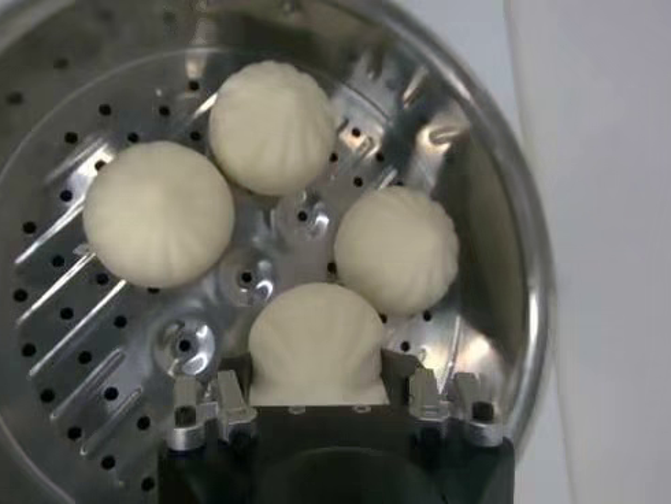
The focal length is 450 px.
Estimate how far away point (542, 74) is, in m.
0.50
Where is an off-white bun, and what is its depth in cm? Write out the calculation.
Pixel: (159, 203)
Endpoints: (107, 267), (210, 163)
Size in pixels = sqrt((210 - 107)^2 + (267 - 163)^2) = 146 px
Physical size ≈ 7.3 cm
Distance = focal length * physical size / size in pixels = 450 * 7.3 / 146 = 22.5 cm
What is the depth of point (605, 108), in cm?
47.5
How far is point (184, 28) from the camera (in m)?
0.25
